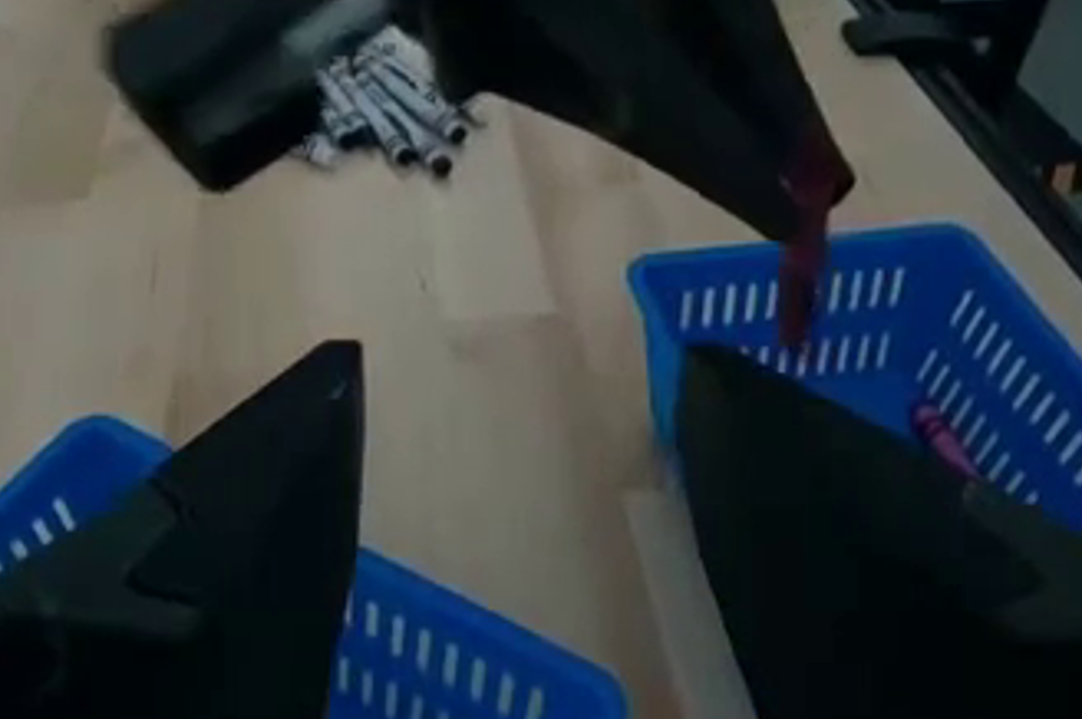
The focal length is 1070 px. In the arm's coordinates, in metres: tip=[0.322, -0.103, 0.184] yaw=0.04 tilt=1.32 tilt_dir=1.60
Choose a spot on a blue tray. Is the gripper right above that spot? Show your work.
Blue tray: at (476, 710)
Spot straight below the gripper: below the image
Offset right in the image ≈ -0.001 m
Offset up in the image ≈ 0.056 m
Image right, in the arm's axes = (cos(yaw), sin(yaw)) = (cos(0.04), sin(0.04)) = (0.999, 0.040)
Image up, in the arm's axes = (-sin(yaw), cos(yaw)) = (-0.040, 0.999)
Move = offset right × image right + offset up × image up = -0.001 × (0.999, 0.040) + 0.056 × (-0.040, 0.999) = (-0.003, 0.056) m
Goal = tip + move = (0.322, -0.103) + (-0.003, 0.056) = (0.319, -0.047) m
Length of the move = √((-0.003)² + 0.056²) = 0.056 m
Lined up (within 0.02 m)? 0.056 ≥ 0.02, so no
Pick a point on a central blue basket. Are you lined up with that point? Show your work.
Central blue basket: at (931, 334)
Spot straight below the gripper: below the image
Offset right in the image ≈ 0.149 m
Offset up in the image ≈ 0.181 m
Image right, in the arm's axes = (cos(yaw), sin(yaw)) = (cos(0.04), sin(0.04)) = (0.999, 0.040)
Image up, in the arm's axes = (-sin(yaw), cos(yaw)) = (-0.040, 0.999)
Move = offset right × image right + offset up × image up = 0.149 × (0.999, 0.040) + 0.181 × (-0.040, 0.999) = (0.142, 0.187) m
Goal = tip + move = (0.322, -0.103) + (0.142, 0.187) = (0.464, 0.084) m
Length of the move = √(0.142² + 0.187²) = 0.235 m
Lined up (within 0.02 m)? 0.235 ≥ 0.02, so no
